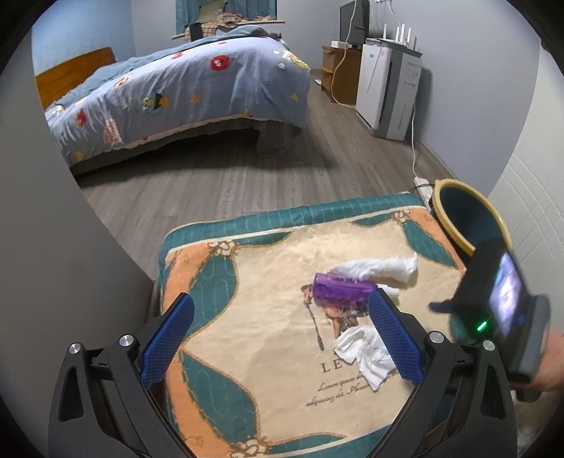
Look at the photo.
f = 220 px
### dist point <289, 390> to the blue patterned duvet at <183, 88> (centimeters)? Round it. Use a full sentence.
The distance from point <289, 390> to the blue patterned duvet at <183, 88> is 99 centimetres.

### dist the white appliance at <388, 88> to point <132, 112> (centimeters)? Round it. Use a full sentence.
The distance from the white appliance at <388, 88> to point <132, 112> is 128 centimetres.

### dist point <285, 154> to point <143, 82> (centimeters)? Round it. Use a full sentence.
The distance from point <285, 154> to point <143, 82> is 76 centimetres.

